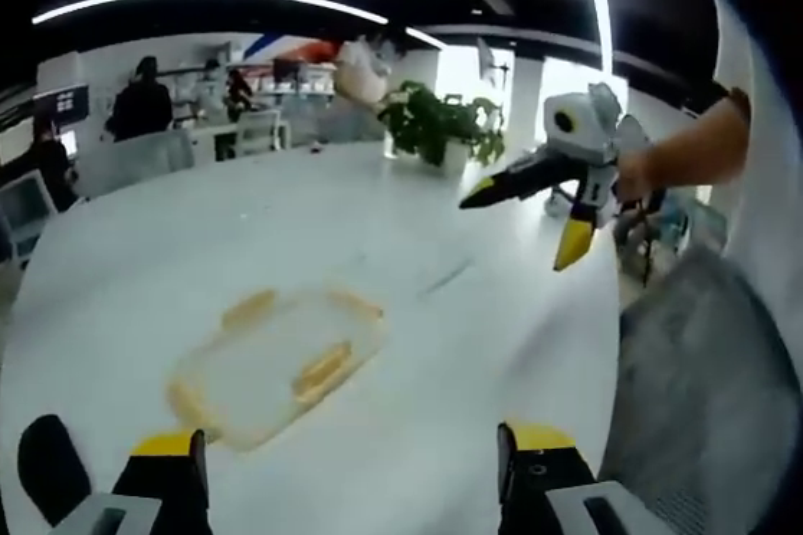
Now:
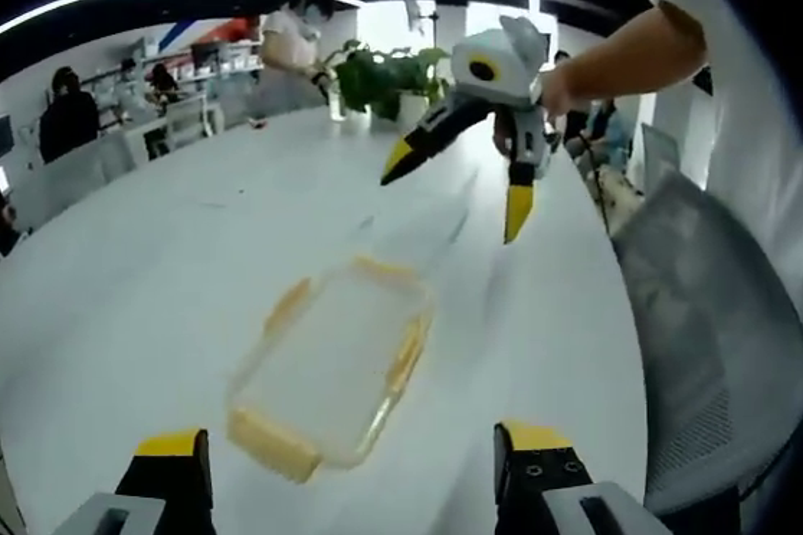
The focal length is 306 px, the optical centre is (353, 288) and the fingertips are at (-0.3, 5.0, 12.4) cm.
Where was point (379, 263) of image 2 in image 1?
[352, 294]
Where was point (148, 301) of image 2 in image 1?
[158, 282]
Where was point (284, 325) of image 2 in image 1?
[244, 325]
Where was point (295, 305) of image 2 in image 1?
[260, 310]
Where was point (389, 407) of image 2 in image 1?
[297, 413]
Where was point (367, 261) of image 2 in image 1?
[343, 289]
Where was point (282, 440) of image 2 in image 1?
[200, 414]
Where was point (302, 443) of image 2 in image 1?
[213, 421]
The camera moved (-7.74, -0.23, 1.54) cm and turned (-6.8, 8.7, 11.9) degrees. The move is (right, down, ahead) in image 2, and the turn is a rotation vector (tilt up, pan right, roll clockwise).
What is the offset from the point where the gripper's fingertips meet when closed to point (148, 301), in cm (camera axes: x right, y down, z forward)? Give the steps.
Match in image 1: (158, 282)
Lens distortion: too large to triangulate
Depth by eye ≈ 27.0 cm
Right of the camera ≈ -21.5 cm
Down from the camera ≈ 1.3 cm
From the fingertips = (right, down, depth) - fingertips = (-21.5, 1.3, 27.0) - (-0.3, 5.0, 12.4) = (-21.2, -3.7, 14.6) cm
If I closed now, would that point be between the fingertips? no
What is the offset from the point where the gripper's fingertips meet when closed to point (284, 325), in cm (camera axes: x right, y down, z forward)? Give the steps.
Match in image 1: (244, 325)
Lens distortion: small
Without the rotation = (244, 325) rotated by (6.8, -8.7, -11.9) degrees = (197, 318)
Parallax in x = 197 - 284 = -87 px
Pixels from centre = 197 - 353 = -156 px
Depth = (focal length × move right - pixels from centre × move ahead) / parallax = (306 × (-7.74) - (-156) × 1.54) / (-87) = (-2368.44 - (-240.24)) / (-87) = -2128.2 / (-87) = 24.5 cm
Right of the camera = (x - centre x) × depth / focal length = (284 - 353) × 24.5 / 306 = -5.5 cm
Down from the camera = (y - centre y) × depth / focal length = (325 - 288) × 24.5 / 306 = 3.0 cm
From the fingertips = (right, down, depth) - fingertips = (-5.5, 3.0, 24.5) - (-0.3, 5.0, 12.4) = (-5.2, -2.0, 12.1) cm
If I closed now, would that point be between the fingertips? no
